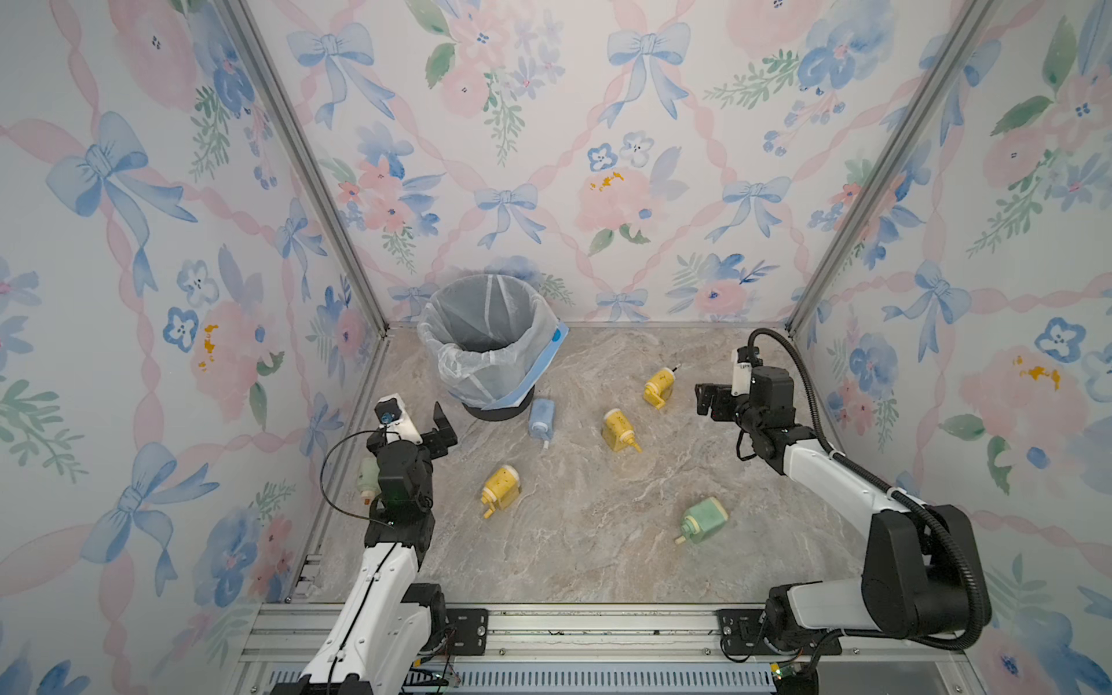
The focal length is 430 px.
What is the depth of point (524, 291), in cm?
92.7
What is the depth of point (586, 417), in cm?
104.3
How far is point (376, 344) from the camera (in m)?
1.256
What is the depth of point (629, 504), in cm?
90.7
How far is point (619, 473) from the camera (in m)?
0.954
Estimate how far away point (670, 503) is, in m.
0.909
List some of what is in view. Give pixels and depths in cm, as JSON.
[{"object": "yellow pencil sharpener", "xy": [501, 490], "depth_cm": 84.8}, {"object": "yellow pencil sharpener", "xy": [617, 431], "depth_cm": 93.2}, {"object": "clear trash bag blue band", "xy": [497, 335], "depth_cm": 103.1}, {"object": "blue pencil sharpener", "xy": [542, 412], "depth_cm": 95.9}, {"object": "black trash bin", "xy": [490, 416], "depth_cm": 103.4}]
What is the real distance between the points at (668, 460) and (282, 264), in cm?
89.1
